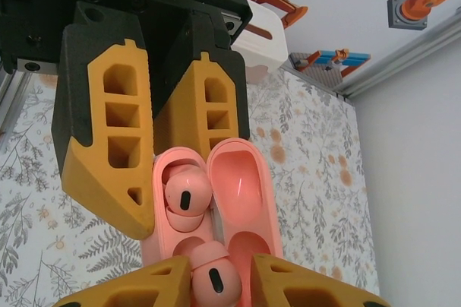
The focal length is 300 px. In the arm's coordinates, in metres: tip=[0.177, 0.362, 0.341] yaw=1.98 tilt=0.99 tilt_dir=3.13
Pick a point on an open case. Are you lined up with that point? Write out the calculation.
Open case: at (161, 234)
Going straight down, the gripper lands at: (220, 270)
Error right in the picture ≈ -0.016 m
Error up in the picture ≈ 0.011 m
Picture right, in the arm's axes = (cos(yaw), sin(yaw)) = (cos(1.98), sin(1.98)) = (-0.398, 0.917)
Picture up, in the arm's axes = (-sin(yaw), cos(yaw)) = (-0.917, -0.398)
Move = error right * picture right + error up * picture up = -0.016 * (-0.398, 0.917) + 0.011 * (-0.917, -0.398) = (-0.004, -0.019) m
Goal = tip + move = (0.177, 0.362) + (-0.004, -0.019) = (0.173, 0.343) m
Distance to move = sqrt((-0.004)^2 + (-0.019)^2) = 0.019 m
Lined up (within 0.02 m)? 0.019 < 0.02, so yes
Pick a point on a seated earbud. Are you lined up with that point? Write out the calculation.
Seated earbud: at (186, 196)
Going straight down, the gripper lands at: (220, 270)
Error right in the picture ≈ -0.012 m
Error up in the picture ≈ 0.022 m
Picture right, in the arm's axes = (cos(yaw), sin(yaw)) = (cos(1.98), sin(1.98)) = (-0.398, 0.917)
Picture up, in the arm's axes = (-sin(yaw), cos(yaw)) = (-0.917, -0.398)
Move = error right * picture right + error up * picture up = -0.012 * (-0.398, 0.917) + 0.022 * (-0.917, -0.398) = (-0.015, -0.020) m
Goal = tip + move = (0.177, 0.362) + (-0.015, -0.020) = (0.162, 0.342) m
Distance to move = sqrt((-0.015)^2 + (-0.020)^2) = 0.025 m
Lined up (within 0.02 m)? 0.025 >= 0.02, so no
